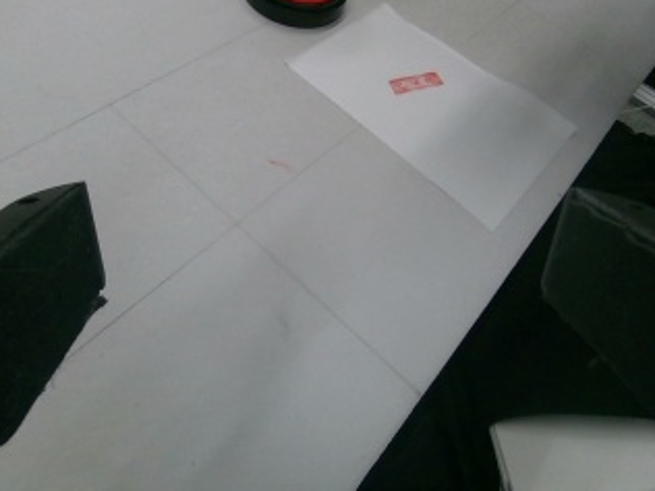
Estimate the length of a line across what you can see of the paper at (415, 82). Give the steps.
True span ≈ 14.9 cm
Edges: (347, 27), (534, 179)
Span in the image = √((534 - 347)² + (179 - 27)²) = 241 px
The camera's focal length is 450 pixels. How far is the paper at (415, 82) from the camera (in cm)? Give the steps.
Depth = focal length · true span / span in the image = 450 · 14.9 / 241 = 27.8 cm
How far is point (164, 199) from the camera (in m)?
0.20
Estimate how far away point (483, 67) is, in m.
0.30
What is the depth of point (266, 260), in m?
0.20
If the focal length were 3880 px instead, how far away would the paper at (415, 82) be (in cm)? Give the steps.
Depth = focal length · true span / span in the image = 3880 · 14.9 / 241 = 239.9 cm
